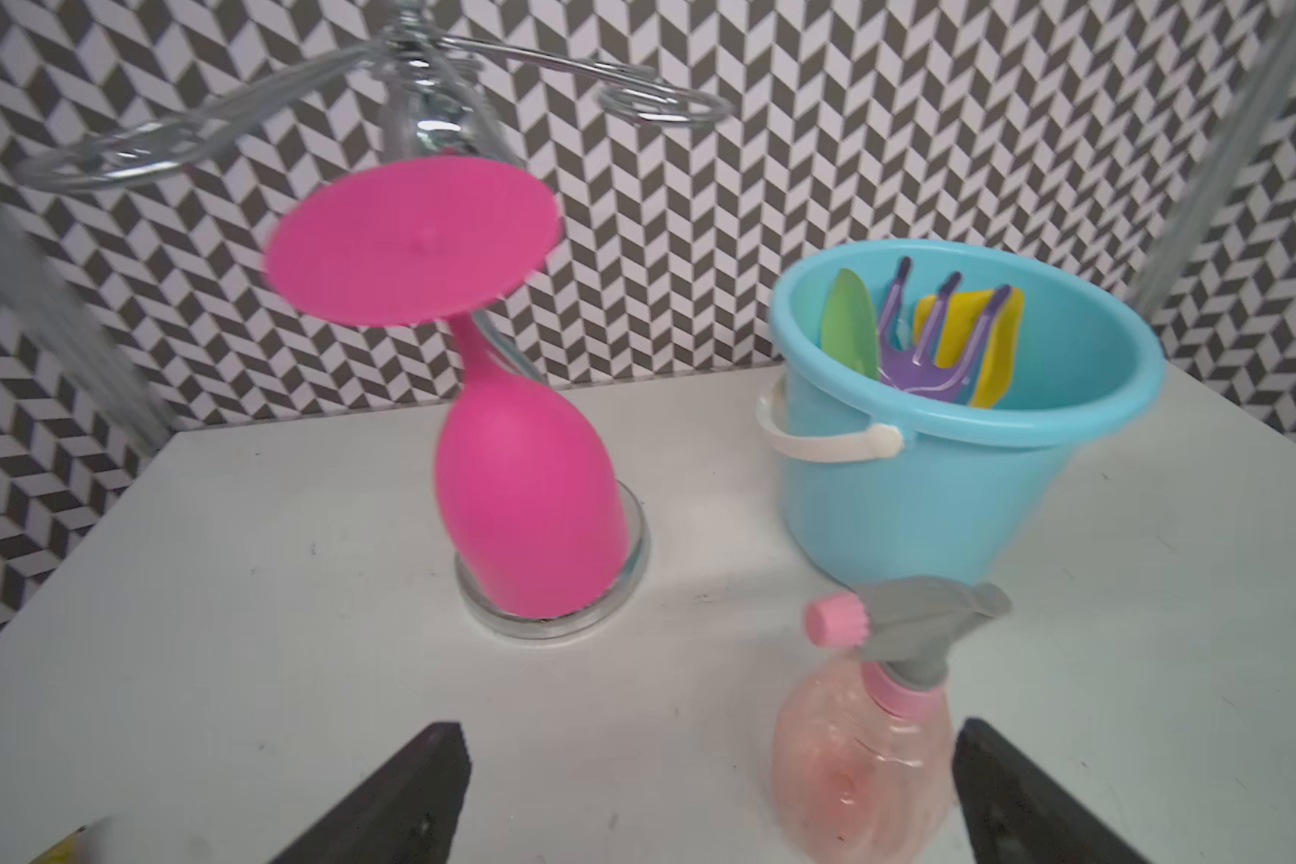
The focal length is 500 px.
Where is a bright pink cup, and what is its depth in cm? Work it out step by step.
Position in the image: (524, 497)
Opposite edges: (365, 171), (627, 551)
Span in the image = √((627 − 365)² + (551 − 171)²) = 462 px
True span ≈ 19.0 cm
Depth = focal length × true span ÷ span in the image = 500 × 19.0 ÷ 462 = 20.6 cm
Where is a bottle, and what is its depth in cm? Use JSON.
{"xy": [861, 750], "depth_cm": 20.6}
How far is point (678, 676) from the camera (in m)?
0.328
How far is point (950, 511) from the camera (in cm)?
29.0
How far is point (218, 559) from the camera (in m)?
0.403
